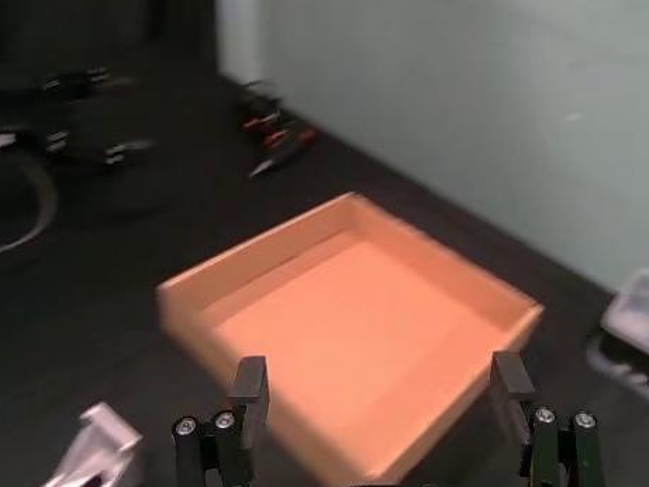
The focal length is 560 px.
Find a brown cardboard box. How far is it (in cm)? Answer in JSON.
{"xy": [377, 328], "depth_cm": 43.6}
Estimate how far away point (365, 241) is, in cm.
52.8
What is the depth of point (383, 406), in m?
0.375
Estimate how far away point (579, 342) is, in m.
0.453
